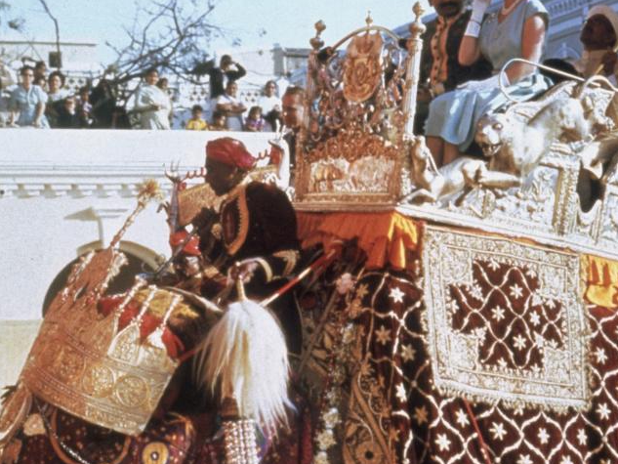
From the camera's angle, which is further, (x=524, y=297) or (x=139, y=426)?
(x=524, y=297)

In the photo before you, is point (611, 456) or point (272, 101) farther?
point (272, 101)

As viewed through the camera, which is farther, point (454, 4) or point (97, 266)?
point (454, 4)

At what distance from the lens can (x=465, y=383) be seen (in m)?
5.88

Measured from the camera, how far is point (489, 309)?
6123 millimetres

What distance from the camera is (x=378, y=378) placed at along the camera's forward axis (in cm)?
574

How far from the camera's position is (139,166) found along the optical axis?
18.2 meters

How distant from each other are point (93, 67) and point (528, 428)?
65.8ft

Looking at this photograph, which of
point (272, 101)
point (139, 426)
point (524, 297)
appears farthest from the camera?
point (272, 101)

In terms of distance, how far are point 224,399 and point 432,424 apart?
0.85 metres

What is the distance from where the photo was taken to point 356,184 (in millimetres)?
6095

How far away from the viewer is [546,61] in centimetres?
719

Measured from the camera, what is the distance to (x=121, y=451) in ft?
17.3

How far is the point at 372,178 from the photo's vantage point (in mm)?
6028

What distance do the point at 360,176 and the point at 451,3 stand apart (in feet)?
5.15

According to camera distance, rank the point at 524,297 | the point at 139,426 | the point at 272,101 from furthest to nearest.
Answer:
the point at 272,101 > the point at 524,297 > the point at 139,426

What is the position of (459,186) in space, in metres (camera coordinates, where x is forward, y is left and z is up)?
(6.18, -0.60, 0.18)

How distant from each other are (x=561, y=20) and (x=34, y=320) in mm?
14028

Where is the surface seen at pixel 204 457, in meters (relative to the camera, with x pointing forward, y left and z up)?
(5.43, 0.37, -0.79)

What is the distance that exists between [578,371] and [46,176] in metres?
12.5

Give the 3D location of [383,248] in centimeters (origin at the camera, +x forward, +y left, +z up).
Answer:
(586, -28, -6)

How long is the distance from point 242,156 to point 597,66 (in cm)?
198

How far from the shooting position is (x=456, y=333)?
19.5 ft
